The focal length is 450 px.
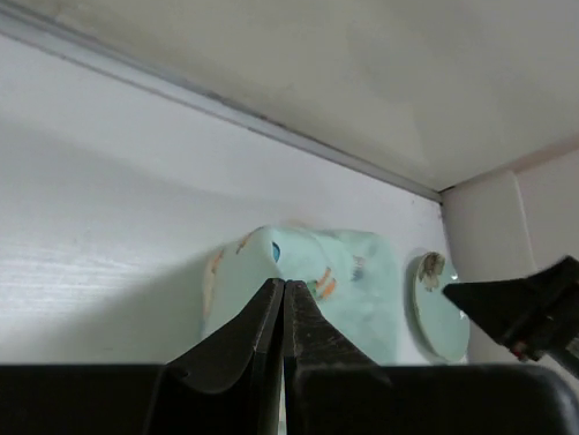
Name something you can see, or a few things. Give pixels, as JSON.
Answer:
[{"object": "cloth", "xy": [348, 289]}]

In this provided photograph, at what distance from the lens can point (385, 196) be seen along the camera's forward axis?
2.658ft

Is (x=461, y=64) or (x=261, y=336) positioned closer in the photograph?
(x=261, y=336)

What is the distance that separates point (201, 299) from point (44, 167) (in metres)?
0.190

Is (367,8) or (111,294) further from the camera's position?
(367,8)

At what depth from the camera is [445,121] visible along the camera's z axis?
2.356ft

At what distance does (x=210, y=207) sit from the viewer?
517 millimetres

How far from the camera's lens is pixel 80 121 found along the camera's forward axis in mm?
437

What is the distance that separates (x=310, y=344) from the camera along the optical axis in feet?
0.288

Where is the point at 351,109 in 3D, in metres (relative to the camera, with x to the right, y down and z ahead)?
(0.089, -0.155, 0.655)

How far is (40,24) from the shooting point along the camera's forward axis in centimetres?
43.9

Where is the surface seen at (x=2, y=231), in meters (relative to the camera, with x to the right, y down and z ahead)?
(-0.228, 0.011, 0.361)

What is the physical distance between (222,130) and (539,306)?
400 millimetres

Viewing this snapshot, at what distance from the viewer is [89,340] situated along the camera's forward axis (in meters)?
0.381

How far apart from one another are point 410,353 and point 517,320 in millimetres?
345

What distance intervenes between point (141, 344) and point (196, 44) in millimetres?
320

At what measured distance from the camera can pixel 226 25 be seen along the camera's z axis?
480 mm

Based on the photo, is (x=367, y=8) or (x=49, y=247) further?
(x=367, y=8)
